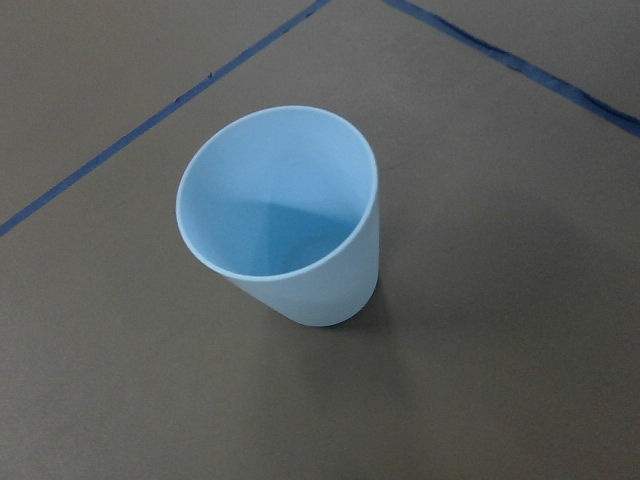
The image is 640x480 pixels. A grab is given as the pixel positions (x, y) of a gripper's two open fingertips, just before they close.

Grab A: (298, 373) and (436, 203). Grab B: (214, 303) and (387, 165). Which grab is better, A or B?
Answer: B

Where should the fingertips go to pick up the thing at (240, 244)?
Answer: [[195, 277], [389, 166]]

